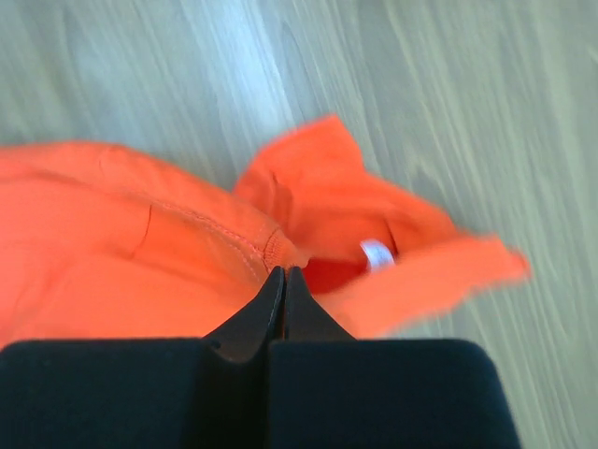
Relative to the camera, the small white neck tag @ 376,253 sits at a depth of 11.5 inches.
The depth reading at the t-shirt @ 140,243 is 11.2 inches.
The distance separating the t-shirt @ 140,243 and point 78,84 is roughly 5.0 inches.
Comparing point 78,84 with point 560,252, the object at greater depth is point 560,252.
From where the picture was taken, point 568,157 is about 12.5 inches away.
